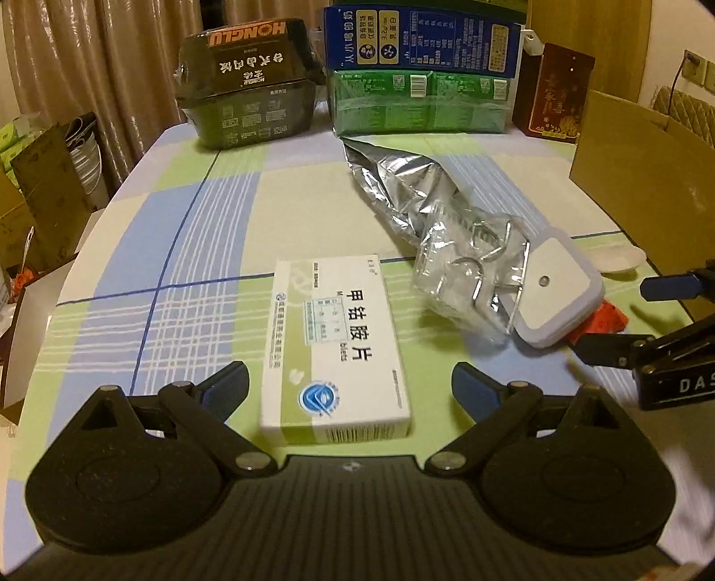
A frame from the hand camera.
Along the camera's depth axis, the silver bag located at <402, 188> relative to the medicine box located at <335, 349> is farther.
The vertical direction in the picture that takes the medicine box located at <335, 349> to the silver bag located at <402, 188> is up.
